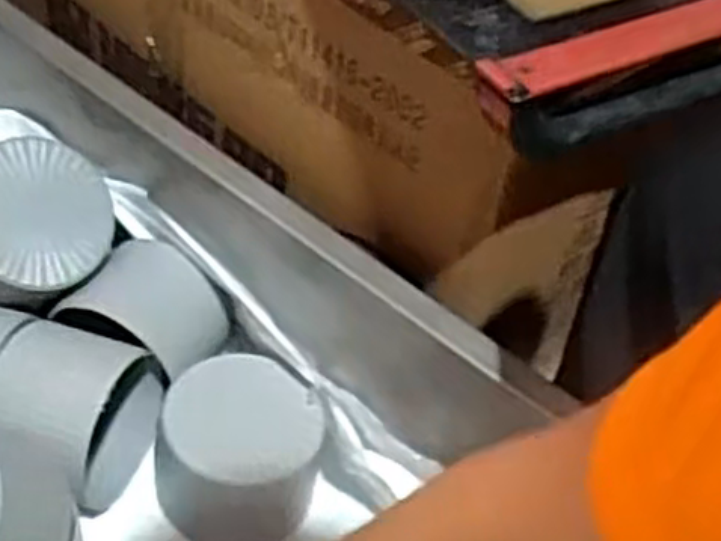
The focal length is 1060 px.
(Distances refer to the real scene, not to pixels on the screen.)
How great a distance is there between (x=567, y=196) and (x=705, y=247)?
172 millimetres

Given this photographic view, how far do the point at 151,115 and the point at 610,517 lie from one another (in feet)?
1.665

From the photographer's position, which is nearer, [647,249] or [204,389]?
[647,249]

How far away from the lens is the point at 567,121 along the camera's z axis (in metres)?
0.538

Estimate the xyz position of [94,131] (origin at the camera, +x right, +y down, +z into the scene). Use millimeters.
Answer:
(-191, -99, 752)

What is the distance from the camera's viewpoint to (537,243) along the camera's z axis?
64.9 centimetres

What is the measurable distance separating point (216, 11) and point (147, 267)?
0.182 m

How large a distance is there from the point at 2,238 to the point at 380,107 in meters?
0.251

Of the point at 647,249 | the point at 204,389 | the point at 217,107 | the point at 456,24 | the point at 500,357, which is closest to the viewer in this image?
the point at 647,249

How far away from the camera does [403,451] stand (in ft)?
2.167

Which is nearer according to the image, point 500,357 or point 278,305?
point 500,357

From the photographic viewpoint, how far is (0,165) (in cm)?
66.6

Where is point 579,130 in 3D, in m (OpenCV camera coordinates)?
(0.109, -0.070, 0.541)

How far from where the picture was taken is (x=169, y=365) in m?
0.737

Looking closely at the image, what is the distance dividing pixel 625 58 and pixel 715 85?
86 millimetres

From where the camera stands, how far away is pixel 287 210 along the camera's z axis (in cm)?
65.7

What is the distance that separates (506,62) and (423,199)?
143 mm

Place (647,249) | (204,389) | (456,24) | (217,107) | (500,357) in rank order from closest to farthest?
1. (647,249)
2. (456,24)
3. (500,357)
4. (204,389)
5. (217,107)

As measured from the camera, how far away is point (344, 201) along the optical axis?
26.78 inches

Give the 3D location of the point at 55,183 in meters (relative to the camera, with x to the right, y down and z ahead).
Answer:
(-0.199, -0.057, 0.680)

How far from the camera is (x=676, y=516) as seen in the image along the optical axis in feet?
0.863

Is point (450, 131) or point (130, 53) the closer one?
point (450, 131)

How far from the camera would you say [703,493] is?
25.7 cm
